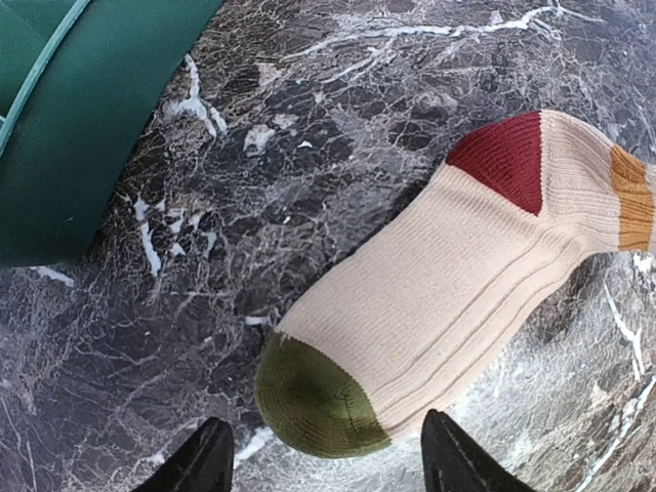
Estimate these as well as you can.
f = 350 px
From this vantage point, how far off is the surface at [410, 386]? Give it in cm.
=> 14.1 centimeters.
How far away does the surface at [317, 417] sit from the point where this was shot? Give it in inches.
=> 5.2 inches.
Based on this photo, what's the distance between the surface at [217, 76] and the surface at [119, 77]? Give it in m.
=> 0.056 meters.
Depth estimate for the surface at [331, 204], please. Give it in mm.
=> 152 millimeters.
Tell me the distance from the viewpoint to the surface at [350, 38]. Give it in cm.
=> 15.9 centimeters.
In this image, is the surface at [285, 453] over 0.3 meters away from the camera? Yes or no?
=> No.
